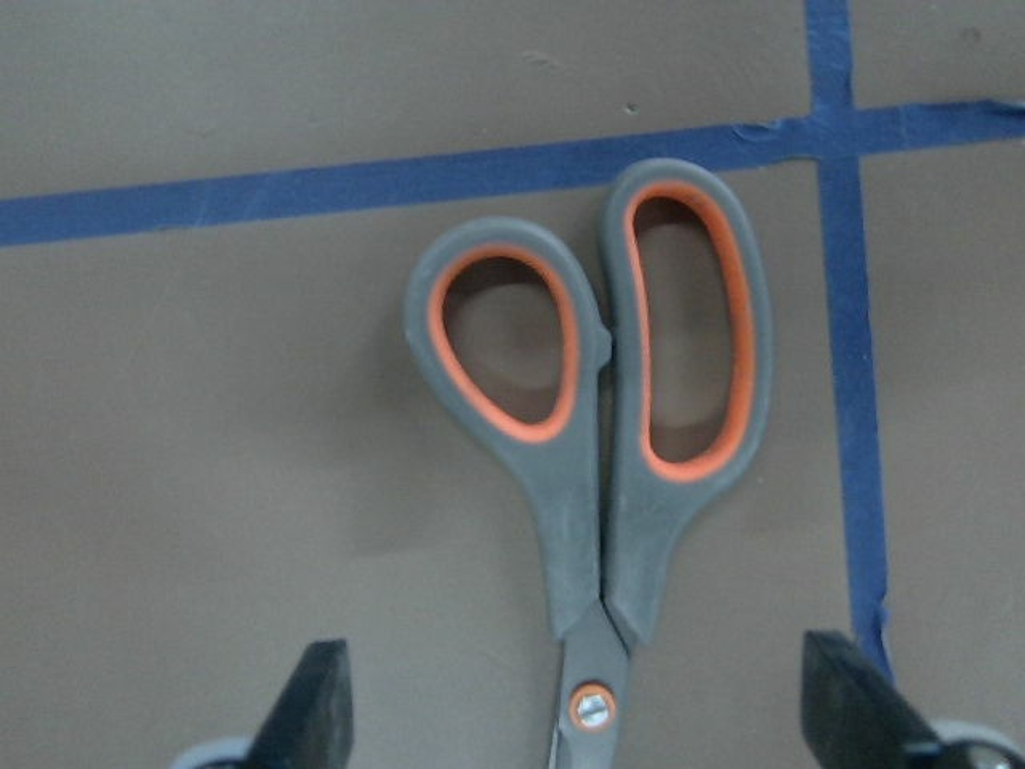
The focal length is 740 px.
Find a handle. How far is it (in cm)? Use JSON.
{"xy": [657, 492], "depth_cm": 16.3}
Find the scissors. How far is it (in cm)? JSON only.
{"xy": [606, 548], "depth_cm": 16.7}
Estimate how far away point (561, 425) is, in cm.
16.1
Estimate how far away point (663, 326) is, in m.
0.169
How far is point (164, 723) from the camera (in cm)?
17.3
